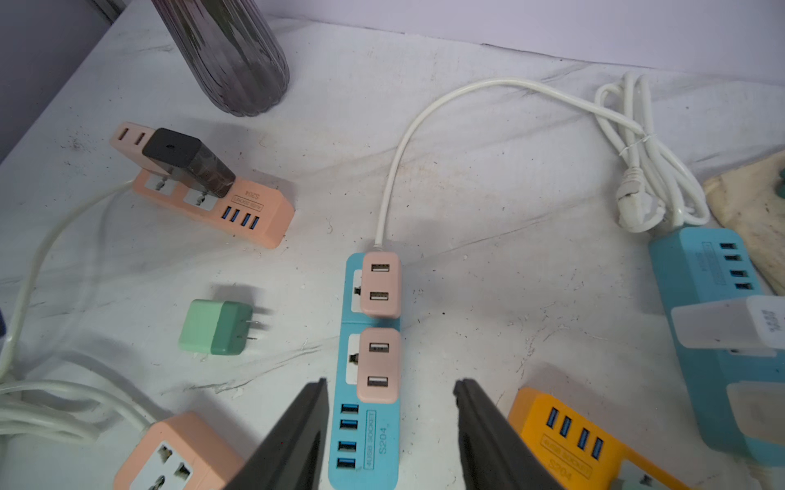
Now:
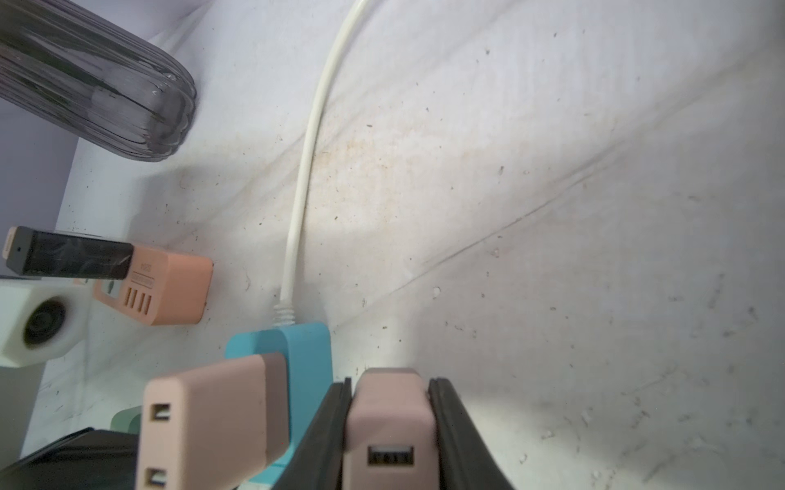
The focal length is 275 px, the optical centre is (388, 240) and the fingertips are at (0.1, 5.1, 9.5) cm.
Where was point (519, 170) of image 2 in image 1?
[511, 211]
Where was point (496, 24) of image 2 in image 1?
[508, 142]
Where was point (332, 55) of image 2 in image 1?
[418, 114]
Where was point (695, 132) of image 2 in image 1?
[574, 217]
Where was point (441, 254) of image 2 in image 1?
[470, 239]
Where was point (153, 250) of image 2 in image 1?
[259, 184]
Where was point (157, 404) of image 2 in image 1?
[375, 264]
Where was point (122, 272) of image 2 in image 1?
[224, 192]
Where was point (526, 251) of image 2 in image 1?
[510, 246]
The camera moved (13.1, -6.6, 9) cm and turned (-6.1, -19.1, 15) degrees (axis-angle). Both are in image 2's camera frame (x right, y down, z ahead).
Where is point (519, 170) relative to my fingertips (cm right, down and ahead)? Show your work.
Same point in image 1: (511, 211)
Lens distortion: small
Corrected for the turn = (511, 211) rotated by (6.1, 19.1, -15) degrees = (630, 116)
Parallax in x = 630 - 519 = 111 px
Pixels from centre = 630 - 388 = 242 px
Depth = (focal length · move right - pixels from centre · move ahead) / parallax = (275 · 13.1 - 242 · 9) / 111 = (3602.5 - 2178) / 111 = 1424.5 / 111 = 12.8 cm
Right of the camera ≈ 6.1 cm
Down from the camera ≈ -3.0 cm
Offset = (right, down, depth) - fingertips = (6.1, -3.0, 12.8) - (0.1, 5.1, 9.5) = (6.0, -8.1, 3.3) cm
Between the fingers? no
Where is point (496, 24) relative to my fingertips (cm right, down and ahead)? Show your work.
Same point in image 1: (508, 142)
Lens distortion: small
Corrected for the turn = (508, 142) rotated by (6.1, 19.1, -15) degrees = (606, 29)
Parallax in x = 606 - 496 = 110 px
Pixels from centre = 606 - 388 = 218 px
Depth = (focal length · move right - pixels from centre · move ahead) / parallax = (275 · 13.1 - 218 · 9) / 110 = (3602.5 - 1962) / 110 = 1640.5 / 110 = 14.9 cm
Right of the camera ≈ 5.9 cm
Down from the camera ≈ -10.9 cm
Offset = (right, down, depth) - fingertips = (5.9, -10.9, 14.9) - (0.1, 5.1, 9.5) = (5.8, -16.0, 5.4) cm
Between the fingers? no
